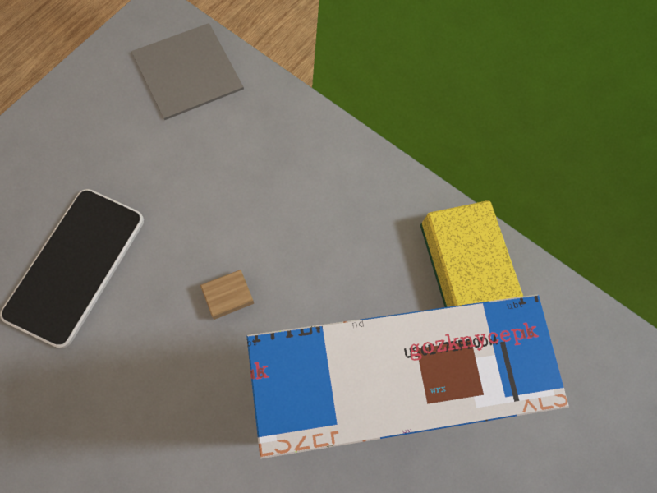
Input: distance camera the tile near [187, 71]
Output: 581mm.
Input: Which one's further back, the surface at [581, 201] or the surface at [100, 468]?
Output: The surface at [581, 201].
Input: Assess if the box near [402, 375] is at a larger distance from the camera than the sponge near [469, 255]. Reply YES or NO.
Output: NO.
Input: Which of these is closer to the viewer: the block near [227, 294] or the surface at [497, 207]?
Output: The block near [227, 294].
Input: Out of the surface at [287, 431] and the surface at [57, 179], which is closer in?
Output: The surface at [287, 431].
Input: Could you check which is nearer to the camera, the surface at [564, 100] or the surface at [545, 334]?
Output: The surface at [545, 334].
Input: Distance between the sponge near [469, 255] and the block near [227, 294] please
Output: 225mm.
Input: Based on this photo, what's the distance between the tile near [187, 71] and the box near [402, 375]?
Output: 431mm.
